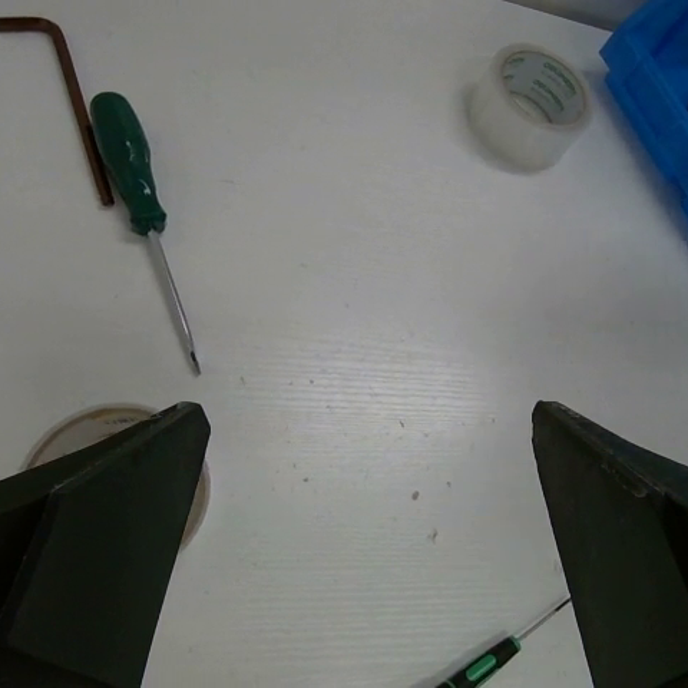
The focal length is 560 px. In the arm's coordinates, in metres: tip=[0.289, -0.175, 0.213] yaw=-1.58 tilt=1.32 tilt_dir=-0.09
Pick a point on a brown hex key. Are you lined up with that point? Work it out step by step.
Brown hex key: pixel (5, 25)
Spot straight below the gripper: (275, 513)
Error right in the image ≈ -0.209 m
Error up in the image ≈ 0.312 m
Image right, in the arm's axes = (cos(yaw), sin(yaw)) = (cos(-1.58), sin(-1.58)) = (-0.009, -1.000)
Image up, in the arm's axes = (-sin(yaw), cos(yaw)) = (1.000, -0.009)
Move = error right × image right + error up × image up = -0.209 × (-0.009, -1.000) + 0.312 × (1.000, -0.009) = (0.314, 0.206) m
Target = tip + move = (0.289, -0.175) + (0.314, 0.206) = (0.603, 0.031) m
Distance to move = √(0.314² + 0.206²) = 0.376 m
Lined up (within 0.02 m)? 0.376 ≥ 0.02, so no
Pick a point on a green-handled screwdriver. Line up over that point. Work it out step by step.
Green-handled screwdriver: pixel (119, 136)
Spot straight below the gripper: (275, 513)
Error right in the image ≈ -0.119 m
Error up in the image ≈ 0.222 m
Image right, in the arm's axes = (cos(yaw), sin(yaw)) = (cos(-1.58), sin(-1.58)) = (-0.009, -1.000)
Image up, in the arm's axes = (-sin(yaw), cos(yaw)) = (1.000, -0.009)
Move = error right × image right + error up × image up = -0.119 × (-0.009, -1.000) + 0.222 × (1.000, -0.009) = (0.223, 0.117) m
Target = tip + move = (0.289, -0.175) + (0.223, 0.117) = (0.512, -0.058) m
Distance to move = √(0.223² + 0.117²) = 0.252 m
Lined up before the move (within 0.02 m)? 0.252 ≥ 0.02, so no
